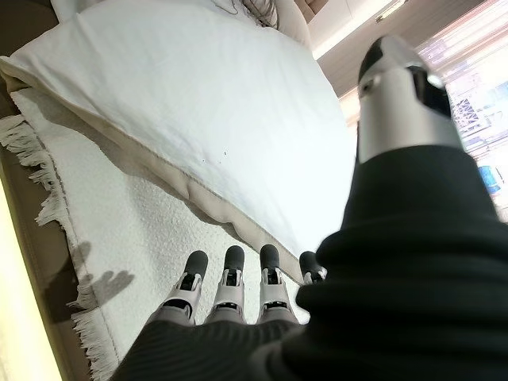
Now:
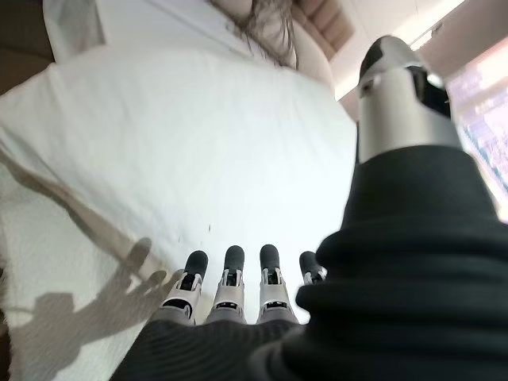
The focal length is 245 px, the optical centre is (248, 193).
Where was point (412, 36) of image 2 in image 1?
[386, 2]
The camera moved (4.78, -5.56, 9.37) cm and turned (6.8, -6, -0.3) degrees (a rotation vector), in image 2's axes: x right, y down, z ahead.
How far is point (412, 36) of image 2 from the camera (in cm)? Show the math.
In image 1: (386, 2)
Lens distortion: small
Corrected for the turn = (386, 2) rotated by (-6.8, 6, 0.3) degrees = (410, 35)
Parallax in x = 410 − 412 = -2 px, too small to triangulate
Depth ≈ 193.8 cm
